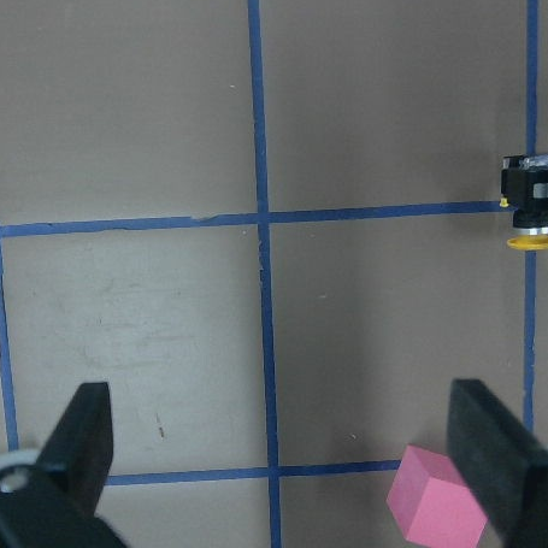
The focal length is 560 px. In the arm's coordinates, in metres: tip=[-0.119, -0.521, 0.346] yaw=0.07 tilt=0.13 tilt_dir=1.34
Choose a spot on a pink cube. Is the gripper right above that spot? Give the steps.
Pink cube: at (439, 514)
Where the gripper would land: (246, 268)
Offset right in the image ≈ 0.155 m
Offset up in the image ≈ -0.199 m
Image right, in the arm's axes = (cos(yaw), sin(yaw)) = (cos(0.07), sin(0.07)) = (0.998, 0.070)
Image up, in the arm's axes = (-sin(yaw), cos(yaw)) = (-0.070, 0.998)
Move = offset right · image right + offset up · image up = 0.155 · (0.998, 0.070) + (-0.199) · (-0.070, 0.998) = (0.169, -0.188) m
Goal = tip + move = (-0.119, -0.521) + (0.169, -0.188) = (0.050, -0.709) m
Length of the move = √(0.169² + (-0.188)²) = 0.253 m
Lined up (within 0.02 m)? 0.253 ≥ 0.02, so no
